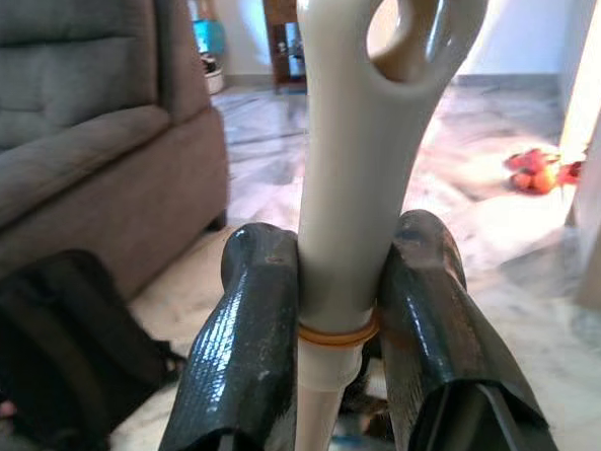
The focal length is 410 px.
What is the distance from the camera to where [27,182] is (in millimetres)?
851

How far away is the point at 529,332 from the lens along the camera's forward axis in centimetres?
98.1

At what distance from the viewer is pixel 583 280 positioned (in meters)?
0.993

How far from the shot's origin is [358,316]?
0.311 feet

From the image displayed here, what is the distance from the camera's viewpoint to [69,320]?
2.830 feet

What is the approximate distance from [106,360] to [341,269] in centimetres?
96.3

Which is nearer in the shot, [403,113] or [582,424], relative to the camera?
[403,113]

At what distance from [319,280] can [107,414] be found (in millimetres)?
987

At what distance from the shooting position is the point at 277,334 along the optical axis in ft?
0.203

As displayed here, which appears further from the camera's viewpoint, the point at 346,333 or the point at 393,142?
the point at 346,333

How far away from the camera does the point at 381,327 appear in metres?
0.090

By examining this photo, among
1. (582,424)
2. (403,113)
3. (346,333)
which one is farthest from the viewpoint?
(582,424)

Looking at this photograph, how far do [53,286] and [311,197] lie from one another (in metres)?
0.941

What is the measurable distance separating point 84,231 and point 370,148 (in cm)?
102.0

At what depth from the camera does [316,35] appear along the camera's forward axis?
0.202ft

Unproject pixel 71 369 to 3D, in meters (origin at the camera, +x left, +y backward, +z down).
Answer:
(0.471, -0.849, 0.296)

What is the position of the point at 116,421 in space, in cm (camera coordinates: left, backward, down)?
(40.6, -90.8, 43.1)

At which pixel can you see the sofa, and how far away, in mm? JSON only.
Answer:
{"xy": [82, 153], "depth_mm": 932}
